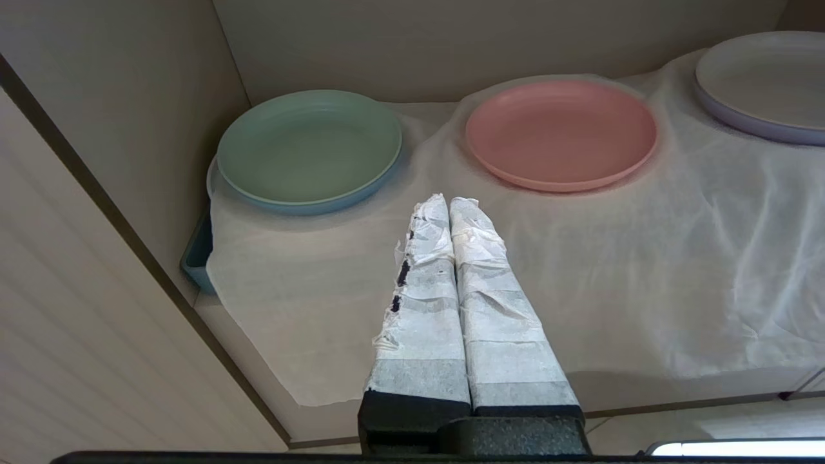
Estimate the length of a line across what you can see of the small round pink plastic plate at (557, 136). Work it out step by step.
Actual span ≈ 19.7 cm
Edge pixels: (466, 136), (656, 136)
Apparent span = 656 - 466 = 190 px
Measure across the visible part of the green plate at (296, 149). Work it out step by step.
Actual span ≈ 19.5 cm
Edge pixels: (218, 166), (399, 128)
Apparent span = √((399 - 218)² + (166 - 128)²) = 185 px
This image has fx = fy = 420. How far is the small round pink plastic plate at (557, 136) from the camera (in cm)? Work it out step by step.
Depth = focal length × actual span / apparent span = 420 × 19.7 / 190 = 43.5 cm
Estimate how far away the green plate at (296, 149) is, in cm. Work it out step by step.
Depth = focal length × actual span / apparent span = 420 × 19.5 / 185 = 44.3 cm
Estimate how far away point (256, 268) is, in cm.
39.0
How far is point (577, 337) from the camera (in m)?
0.457
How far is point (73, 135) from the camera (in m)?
0.290
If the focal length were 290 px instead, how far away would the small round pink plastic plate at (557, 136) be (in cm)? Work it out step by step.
Depth = focal length × actual span / apparent span = 290 × 19.7 / 190 = 30.1 cm
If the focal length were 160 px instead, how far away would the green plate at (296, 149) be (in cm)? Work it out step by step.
Depth = focal length × actual span / apparent span = 160 × 19.5 / 185 = 16.9 cm
